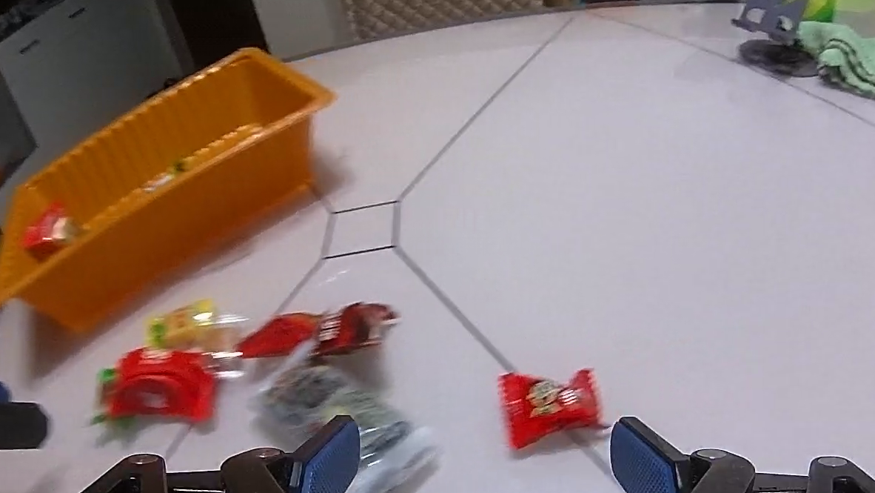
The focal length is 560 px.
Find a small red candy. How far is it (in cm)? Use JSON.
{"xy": [537, 408], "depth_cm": 21.9}
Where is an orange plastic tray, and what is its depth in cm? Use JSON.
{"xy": [236, 123], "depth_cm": 47.3}
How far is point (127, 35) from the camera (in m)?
2.25
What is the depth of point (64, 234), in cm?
33.6
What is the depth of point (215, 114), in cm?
45.9
